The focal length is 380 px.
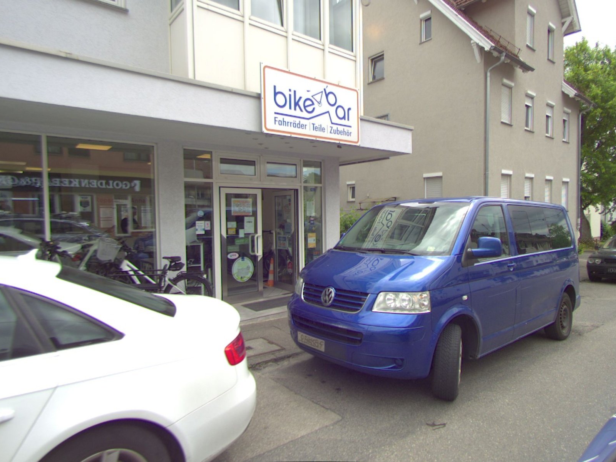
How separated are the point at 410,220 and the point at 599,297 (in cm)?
594

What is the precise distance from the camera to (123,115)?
456 cm

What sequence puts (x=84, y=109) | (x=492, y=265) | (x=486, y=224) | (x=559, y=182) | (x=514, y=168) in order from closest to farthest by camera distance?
(x=492, y=265), (x=84, y=109), (x=486, y=224), (x=514, y=168), (x=559, y=182)

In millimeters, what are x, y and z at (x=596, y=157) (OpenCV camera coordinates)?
(20420, -4989, 26443)

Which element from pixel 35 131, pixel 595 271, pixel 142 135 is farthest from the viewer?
pixel 595 271

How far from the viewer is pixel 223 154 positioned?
6.87 m

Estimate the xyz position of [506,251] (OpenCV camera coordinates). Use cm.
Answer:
(213, 22, 404)

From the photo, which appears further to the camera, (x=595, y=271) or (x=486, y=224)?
(x=595, y=271)

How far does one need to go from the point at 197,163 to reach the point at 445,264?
29.0 feet

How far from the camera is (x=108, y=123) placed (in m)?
5.19

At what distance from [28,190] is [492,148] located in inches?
806

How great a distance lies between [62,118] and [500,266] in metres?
5.43

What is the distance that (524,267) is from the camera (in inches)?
171

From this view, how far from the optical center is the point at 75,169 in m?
10.2

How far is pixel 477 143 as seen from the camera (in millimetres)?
12052

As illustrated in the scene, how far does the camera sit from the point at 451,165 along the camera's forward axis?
42.1 feet

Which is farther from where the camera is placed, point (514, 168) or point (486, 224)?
point (514, 168)

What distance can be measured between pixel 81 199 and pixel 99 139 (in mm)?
5561

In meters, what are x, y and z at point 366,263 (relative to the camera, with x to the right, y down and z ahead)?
(0.58, 0.31, 3.77)

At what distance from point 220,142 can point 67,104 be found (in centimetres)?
278

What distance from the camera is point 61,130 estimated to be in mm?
5315

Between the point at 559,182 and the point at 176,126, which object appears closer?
the point at 176,126

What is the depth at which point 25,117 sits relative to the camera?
4.75 metres
